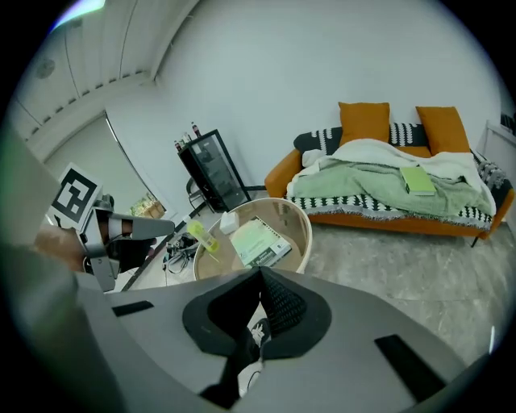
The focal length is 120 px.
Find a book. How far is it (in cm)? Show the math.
Pixel: (259, 245)
Edge pixels: (241, 259), (274, 230)
Apparent size = sqrt((274 - 241)**2 + (259 - 230)**2) = 44 px
True size ~ 16.7 cm
Distance = focal length * true size / apparent size = 120 * 16.7 / 44 = 45.5 cm
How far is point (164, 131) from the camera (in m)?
1.63
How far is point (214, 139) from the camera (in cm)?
129.5
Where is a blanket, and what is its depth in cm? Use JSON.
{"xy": [364, 165], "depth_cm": 61.9}
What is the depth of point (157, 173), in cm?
170.1
